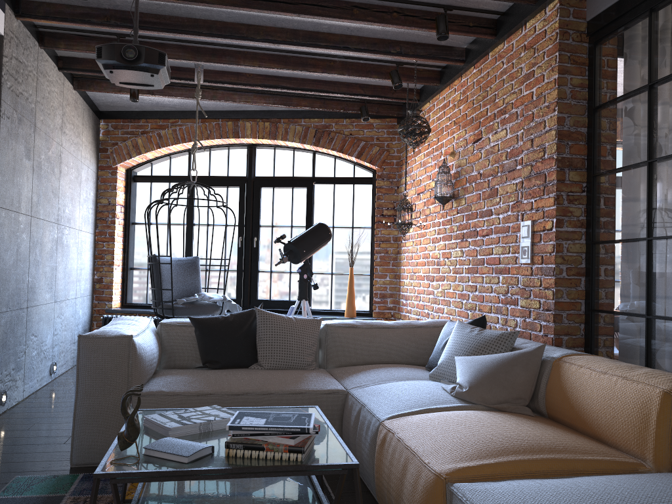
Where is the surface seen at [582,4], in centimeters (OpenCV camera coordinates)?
(140, -143, 331)

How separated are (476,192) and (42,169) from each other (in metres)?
3.32

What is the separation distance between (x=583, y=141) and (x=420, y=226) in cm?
225

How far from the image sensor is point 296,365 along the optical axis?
352 centimetres

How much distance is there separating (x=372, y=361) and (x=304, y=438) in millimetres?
2009

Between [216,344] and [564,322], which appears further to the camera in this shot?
[216,344]

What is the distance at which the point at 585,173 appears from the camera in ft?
10.8

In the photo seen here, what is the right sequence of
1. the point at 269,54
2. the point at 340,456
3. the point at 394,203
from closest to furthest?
the point at 340,456 → the point at 269,54 → the point at 394,203

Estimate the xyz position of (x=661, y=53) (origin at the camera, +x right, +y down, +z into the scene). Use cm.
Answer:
(155, -96, 278)

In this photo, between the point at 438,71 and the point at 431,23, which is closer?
the point at 431,23

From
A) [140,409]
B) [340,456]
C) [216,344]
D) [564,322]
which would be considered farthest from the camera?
[216,344]

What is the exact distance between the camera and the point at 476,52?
423cm

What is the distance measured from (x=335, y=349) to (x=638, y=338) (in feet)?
5.85

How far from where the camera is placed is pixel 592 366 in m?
2.40

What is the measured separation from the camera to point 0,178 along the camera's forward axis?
3670 mm

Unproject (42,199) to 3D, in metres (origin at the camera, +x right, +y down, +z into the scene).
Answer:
(-2.29, -0.44, 4.54)

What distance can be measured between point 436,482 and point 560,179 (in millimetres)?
2048

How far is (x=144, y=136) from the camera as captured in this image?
6.43m

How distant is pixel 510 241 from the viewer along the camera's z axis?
3.75 meters

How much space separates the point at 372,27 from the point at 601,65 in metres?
1.61

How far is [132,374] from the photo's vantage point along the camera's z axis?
2918 mm

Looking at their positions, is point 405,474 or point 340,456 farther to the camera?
point 405,474

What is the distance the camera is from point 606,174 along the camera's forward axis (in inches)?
124
